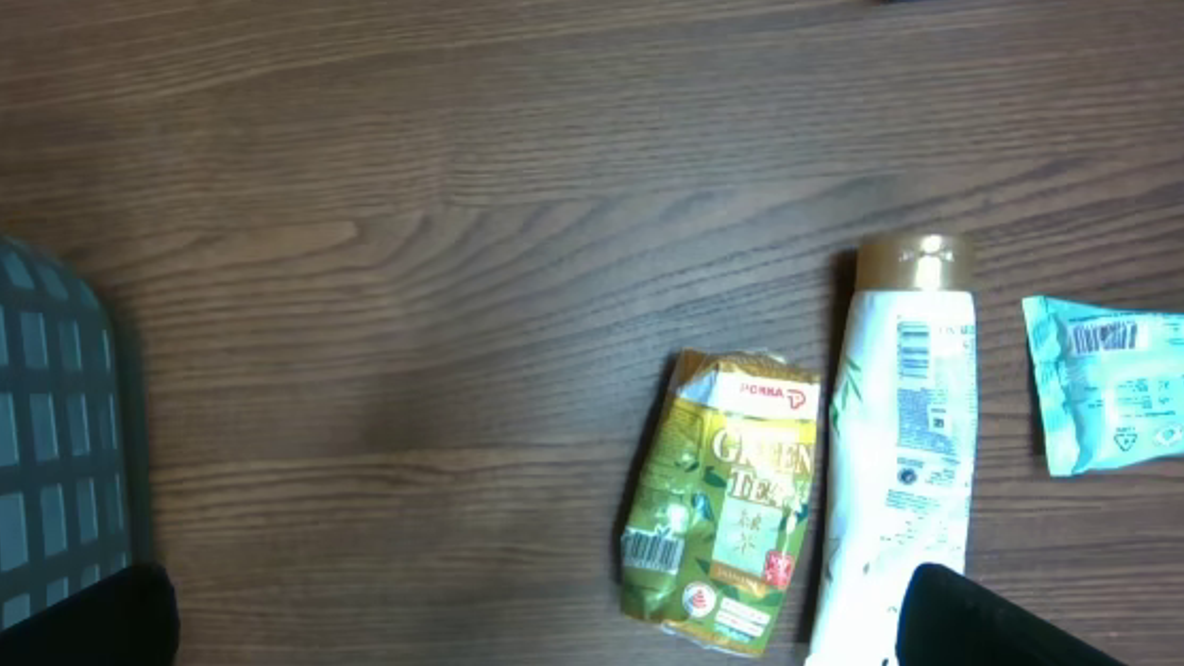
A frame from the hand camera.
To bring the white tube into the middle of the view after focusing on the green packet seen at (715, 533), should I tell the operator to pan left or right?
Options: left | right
right
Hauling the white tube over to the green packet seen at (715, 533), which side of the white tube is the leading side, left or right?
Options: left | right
left
